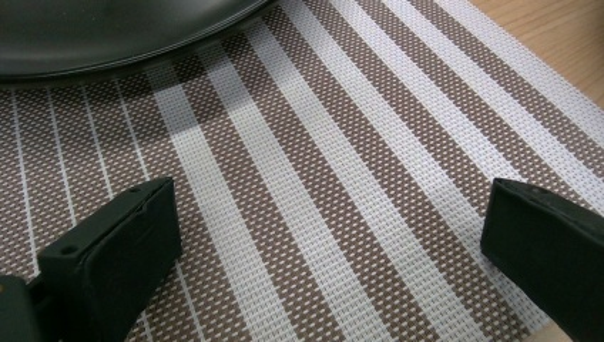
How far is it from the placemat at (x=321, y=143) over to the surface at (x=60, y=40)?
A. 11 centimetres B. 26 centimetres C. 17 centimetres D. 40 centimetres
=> A.
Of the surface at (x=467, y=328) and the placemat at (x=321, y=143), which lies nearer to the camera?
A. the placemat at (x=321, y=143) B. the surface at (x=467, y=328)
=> B.
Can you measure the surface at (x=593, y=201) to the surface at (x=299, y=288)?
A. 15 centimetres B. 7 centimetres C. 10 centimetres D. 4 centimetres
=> C.
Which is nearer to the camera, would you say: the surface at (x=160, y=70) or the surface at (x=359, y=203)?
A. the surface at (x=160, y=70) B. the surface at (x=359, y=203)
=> B.
